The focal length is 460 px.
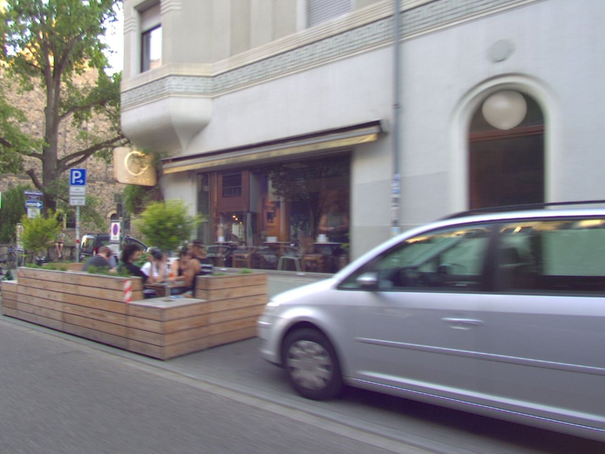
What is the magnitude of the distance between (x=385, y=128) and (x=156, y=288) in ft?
15.2

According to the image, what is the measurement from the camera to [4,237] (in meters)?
33.5

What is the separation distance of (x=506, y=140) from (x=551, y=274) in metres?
4.75

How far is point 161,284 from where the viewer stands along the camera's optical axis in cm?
661

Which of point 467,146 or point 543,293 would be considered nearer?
point 543,293

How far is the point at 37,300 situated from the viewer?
709cm

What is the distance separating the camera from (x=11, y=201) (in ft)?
111

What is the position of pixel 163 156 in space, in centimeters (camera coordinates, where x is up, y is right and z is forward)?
(180, -364, 1173)

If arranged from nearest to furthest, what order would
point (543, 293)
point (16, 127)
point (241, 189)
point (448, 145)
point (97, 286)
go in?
point (543, 293), point (97, 286), point (448, 145), point (241, 189), point (16, 127)

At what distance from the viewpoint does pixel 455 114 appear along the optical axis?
24.6 ft

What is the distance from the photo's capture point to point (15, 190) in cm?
3486

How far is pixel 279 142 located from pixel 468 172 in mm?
3701

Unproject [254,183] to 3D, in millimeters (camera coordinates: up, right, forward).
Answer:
(1486, -1687, 16097)

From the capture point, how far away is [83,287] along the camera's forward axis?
6.19 m

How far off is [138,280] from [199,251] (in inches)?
38.1

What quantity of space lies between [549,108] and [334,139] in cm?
326

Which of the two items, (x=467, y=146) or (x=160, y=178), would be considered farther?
(x=160, y=178)

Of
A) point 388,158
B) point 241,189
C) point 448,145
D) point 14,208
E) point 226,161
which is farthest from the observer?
point 14,208

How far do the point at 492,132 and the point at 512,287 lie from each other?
15.8 ft

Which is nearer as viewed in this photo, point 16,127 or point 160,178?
point 160,178

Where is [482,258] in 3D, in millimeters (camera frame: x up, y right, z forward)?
(-210, 1229, 3317)

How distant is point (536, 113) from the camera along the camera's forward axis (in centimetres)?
705

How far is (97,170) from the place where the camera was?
3975 cm
